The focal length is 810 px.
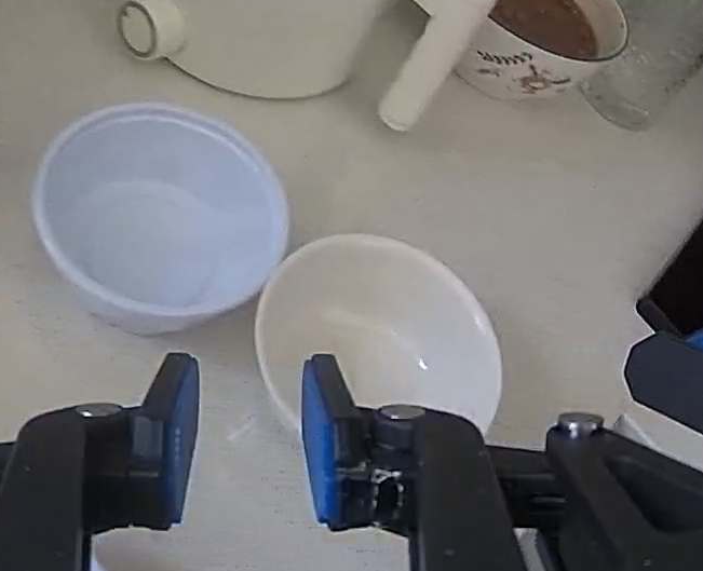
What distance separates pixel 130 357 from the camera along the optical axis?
1.205ft

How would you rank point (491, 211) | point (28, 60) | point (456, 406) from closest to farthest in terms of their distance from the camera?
1. point (456, 406)
2. point (28, 60)
3. point (491, 211)

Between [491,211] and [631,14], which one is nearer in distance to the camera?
[491,211]

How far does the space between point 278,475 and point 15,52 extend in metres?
0.283

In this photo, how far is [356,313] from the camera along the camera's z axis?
1.352 feet

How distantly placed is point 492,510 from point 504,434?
349 mm

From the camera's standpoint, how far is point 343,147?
484 millimetres

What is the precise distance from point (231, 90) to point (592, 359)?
0.889ft

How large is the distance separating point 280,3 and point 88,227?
15.6cm

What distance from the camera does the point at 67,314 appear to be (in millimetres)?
364

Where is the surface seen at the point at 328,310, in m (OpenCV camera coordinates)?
(-0.011, 0.012, 0.404)

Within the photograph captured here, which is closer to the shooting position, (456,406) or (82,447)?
(82,447)

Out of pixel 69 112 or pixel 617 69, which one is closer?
pixel 69 112

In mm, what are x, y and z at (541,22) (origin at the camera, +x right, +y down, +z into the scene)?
(141, -185, 551)

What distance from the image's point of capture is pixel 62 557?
0.224ft

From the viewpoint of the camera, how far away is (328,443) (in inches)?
4.54

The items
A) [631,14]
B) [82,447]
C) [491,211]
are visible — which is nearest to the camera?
[82,447]

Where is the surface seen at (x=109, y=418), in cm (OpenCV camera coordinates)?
(-3.2, 1.8, 10.3)

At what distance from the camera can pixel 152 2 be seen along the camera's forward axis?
1.374 ft

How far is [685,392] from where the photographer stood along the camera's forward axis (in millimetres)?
191

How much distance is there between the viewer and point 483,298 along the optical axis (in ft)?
1.523

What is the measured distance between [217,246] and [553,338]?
8.00 inches

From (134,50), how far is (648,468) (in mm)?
412
